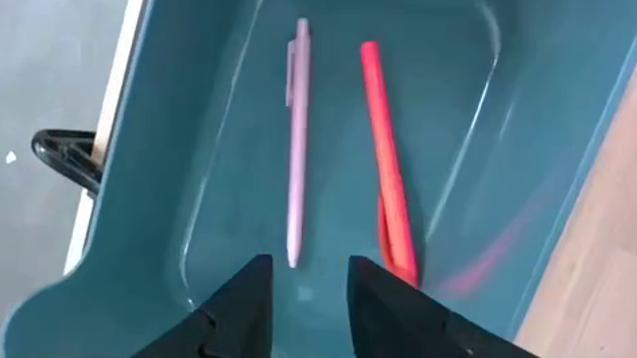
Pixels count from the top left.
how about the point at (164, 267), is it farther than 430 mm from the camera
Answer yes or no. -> No.
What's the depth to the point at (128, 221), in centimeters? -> Approximately 23.7 cm.
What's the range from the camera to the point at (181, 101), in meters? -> Depth: 0.250 m.
